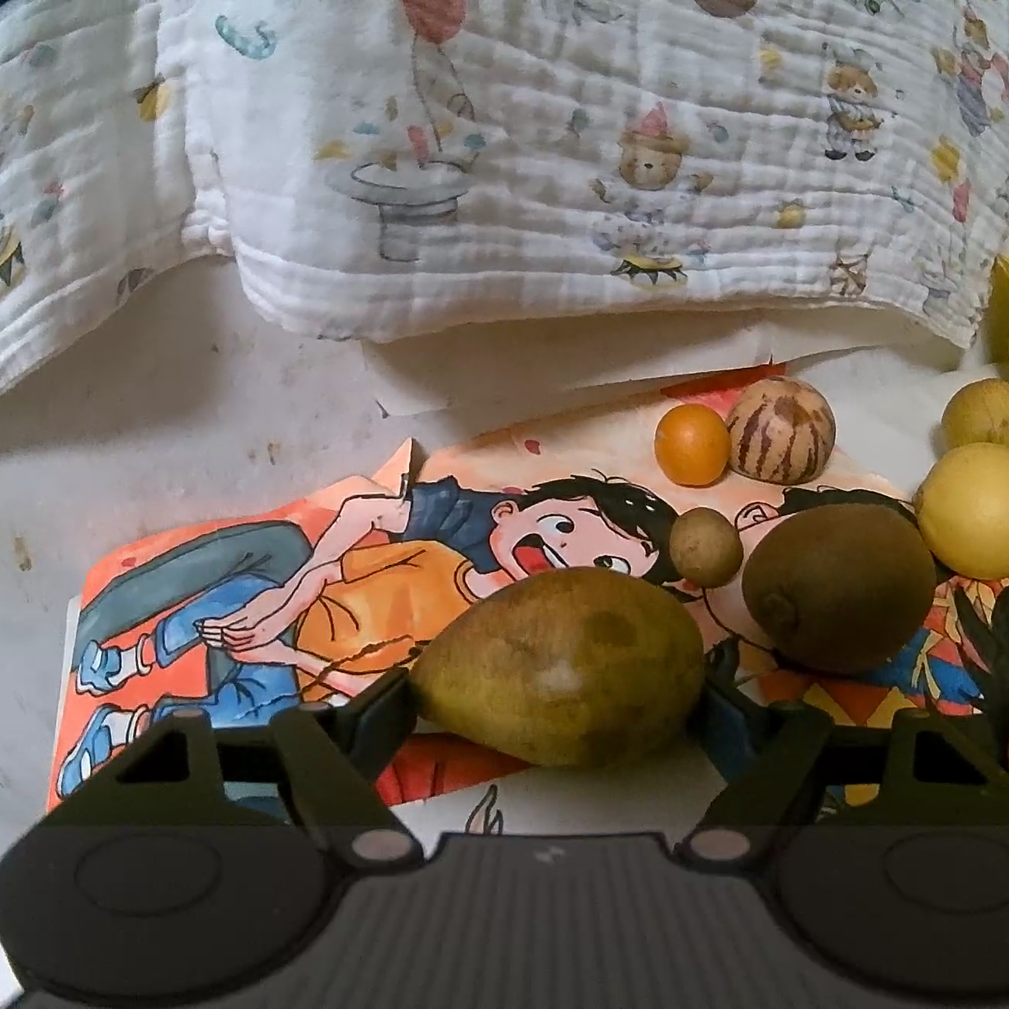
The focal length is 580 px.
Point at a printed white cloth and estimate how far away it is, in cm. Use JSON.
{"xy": [397, 169], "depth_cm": 12.3}
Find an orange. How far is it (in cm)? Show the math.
Position in the image: (690, 439)
Edge pixels: (692, 403), (692, 486)
Size in the image = 486 - 403 = 83 px
Actual size ~ 3.6 cm
Depth = focal length * actual size / size in the image = 580 * 3.6 / 83 = 25.2 cm
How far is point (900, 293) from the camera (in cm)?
25.6
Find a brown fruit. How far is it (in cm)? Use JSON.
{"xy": [837, 583], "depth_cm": 14.6}
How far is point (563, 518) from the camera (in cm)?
23.4
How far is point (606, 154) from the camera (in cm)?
17.0
